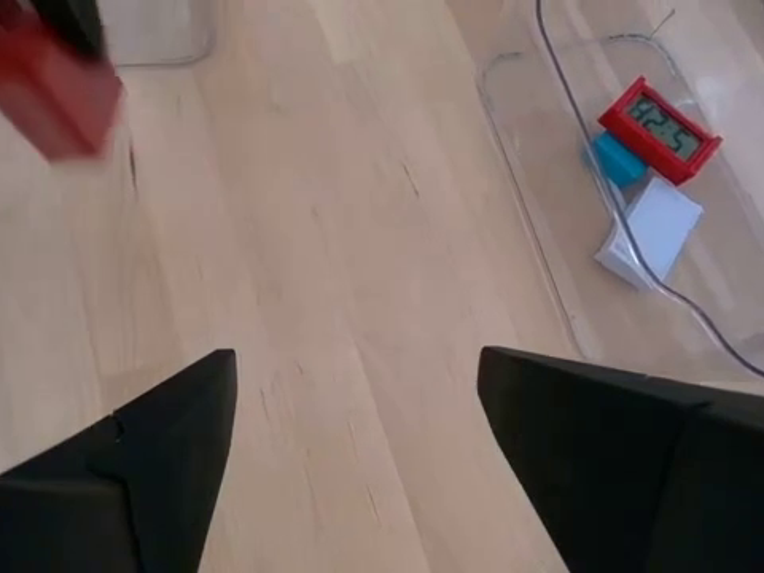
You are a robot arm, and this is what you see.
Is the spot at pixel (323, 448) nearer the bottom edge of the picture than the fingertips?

Yes.

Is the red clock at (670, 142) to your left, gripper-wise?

No.

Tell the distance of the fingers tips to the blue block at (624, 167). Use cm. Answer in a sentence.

Measured at the fingertips, my distance to the blue block at (624, 167) is 29.6 centimeters.

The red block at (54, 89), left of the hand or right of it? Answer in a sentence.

In this image, the red block at (54, 89) sits on the gripper's left.

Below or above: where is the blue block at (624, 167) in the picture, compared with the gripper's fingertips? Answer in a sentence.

The blue block at (624, 167) appears above the gripper's fingertips in the picture.

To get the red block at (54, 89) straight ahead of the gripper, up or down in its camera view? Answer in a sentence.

In the wrist camera frame, the gripper points at the red block at (54, 89) by going up.

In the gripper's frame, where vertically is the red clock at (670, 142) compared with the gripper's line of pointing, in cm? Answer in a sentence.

To bring the jaws onto the red clock at (670, 142) vertically in the wrist view, the gripper should travel 2.8 centimeters up.

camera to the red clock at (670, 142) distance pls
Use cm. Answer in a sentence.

Looking through the camera, the red clock at (670, 142) is about 30.8 centimeters away.

